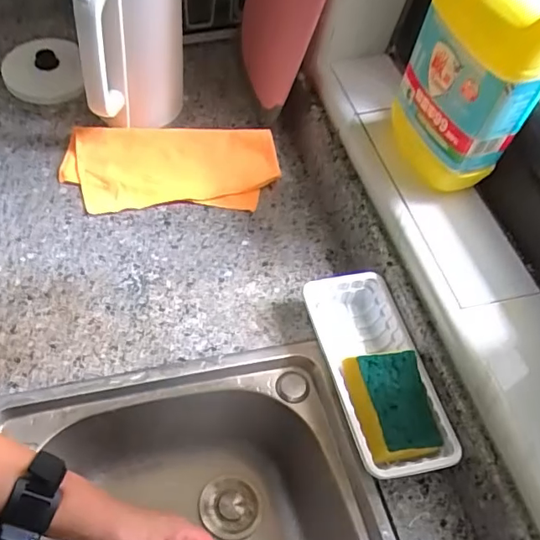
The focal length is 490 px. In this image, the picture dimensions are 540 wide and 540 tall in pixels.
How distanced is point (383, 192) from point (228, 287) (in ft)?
0.70

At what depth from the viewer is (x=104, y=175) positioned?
2.186ft

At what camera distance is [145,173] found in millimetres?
673

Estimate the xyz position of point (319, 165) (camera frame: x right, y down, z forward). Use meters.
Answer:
(0.060, -0.135, 0.718)

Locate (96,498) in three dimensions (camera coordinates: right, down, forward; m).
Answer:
(-0.133, 0.176, 0.338)

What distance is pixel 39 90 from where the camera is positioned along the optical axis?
721 mm

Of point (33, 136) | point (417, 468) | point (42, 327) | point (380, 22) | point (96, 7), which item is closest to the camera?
point (417, 468)

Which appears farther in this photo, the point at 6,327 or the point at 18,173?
the point at 18,173

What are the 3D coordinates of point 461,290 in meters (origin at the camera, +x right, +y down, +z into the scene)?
(0.192, 0.027, 0.545)

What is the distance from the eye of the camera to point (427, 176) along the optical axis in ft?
1.95

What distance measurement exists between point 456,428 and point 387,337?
0.12 metres

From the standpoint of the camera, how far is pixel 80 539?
1.093 ft

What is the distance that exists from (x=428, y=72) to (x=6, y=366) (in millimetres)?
545

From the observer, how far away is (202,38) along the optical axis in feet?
2.83

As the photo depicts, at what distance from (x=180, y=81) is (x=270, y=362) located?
468mm

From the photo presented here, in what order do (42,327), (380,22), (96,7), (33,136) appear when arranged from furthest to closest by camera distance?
(380,22) > (33,136) > (96,7) > (42,327)

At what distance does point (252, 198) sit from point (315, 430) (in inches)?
12.68

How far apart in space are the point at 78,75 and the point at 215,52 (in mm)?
221

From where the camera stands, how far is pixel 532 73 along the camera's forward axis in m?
0.49

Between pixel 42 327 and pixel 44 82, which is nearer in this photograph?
pixel 42 327

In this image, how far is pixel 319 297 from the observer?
0.58 meters

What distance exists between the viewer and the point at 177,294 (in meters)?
0.59
